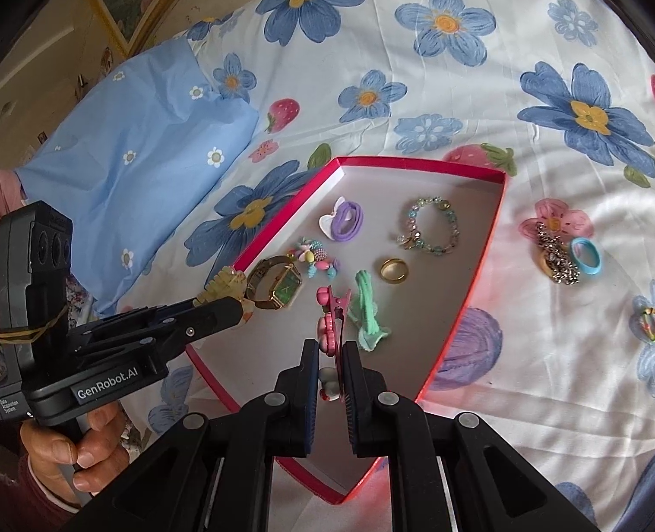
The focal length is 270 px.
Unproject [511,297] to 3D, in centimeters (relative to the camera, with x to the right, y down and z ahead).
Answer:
(13.4, 2.1, 15.9)

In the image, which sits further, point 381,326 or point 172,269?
point 172,269

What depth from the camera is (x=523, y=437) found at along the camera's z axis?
95 mm

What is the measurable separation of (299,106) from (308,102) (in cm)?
3.2

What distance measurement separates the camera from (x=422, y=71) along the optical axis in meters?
0.37

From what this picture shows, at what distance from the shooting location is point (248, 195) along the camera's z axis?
0.47 m

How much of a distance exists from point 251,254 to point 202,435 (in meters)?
0.23

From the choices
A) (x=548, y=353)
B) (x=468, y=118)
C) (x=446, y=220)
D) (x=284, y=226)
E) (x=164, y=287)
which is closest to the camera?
(x=548, y=353)

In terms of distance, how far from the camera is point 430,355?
15.5 centimetres

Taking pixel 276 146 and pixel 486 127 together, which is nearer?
pixel 486 127

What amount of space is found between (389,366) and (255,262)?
178 millimetres

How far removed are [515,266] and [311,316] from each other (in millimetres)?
176

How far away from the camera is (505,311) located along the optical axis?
0.504 feet

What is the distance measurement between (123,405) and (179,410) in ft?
0.56

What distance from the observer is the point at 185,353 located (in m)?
0.27

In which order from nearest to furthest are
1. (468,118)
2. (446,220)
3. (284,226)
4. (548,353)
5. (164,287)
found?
(548,353) < (446,220) < (284,226) < (468,118) < (164,287)

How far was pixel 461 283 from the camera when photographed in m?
0.18

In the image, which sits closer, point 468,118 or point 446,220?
point 446,220

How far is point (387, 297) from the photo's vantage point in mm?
199

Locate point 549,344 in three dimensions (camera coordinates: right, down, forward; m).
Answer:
(0.147, 0.049, 0.124)

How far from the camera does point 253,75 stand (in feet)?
1.77

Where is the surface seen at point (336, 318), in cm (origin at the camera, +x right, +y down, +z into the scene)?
(0.4, 2.7, 13.4)
